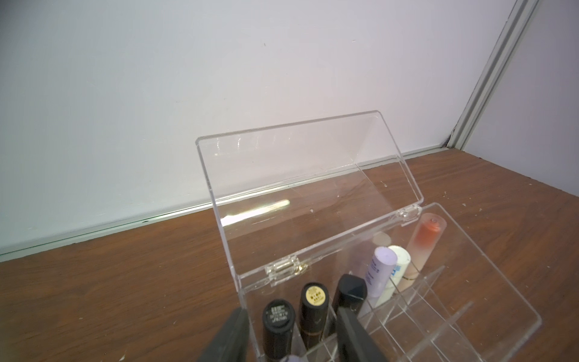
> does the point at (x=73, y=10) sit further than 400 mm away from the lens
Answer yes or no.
No.
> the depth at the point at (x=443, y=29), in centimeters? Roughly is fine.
About 37 cm.
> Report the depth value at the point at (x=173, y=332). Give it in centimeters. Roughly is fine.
About 19 cm.
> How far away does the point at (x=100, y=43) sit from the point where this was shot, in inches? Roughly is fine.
About 8 in.
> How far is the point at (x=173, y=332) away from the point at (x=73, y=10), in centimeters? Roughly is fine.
About 30 cm.
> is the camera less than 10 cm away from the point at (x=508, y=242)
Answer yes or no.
No.
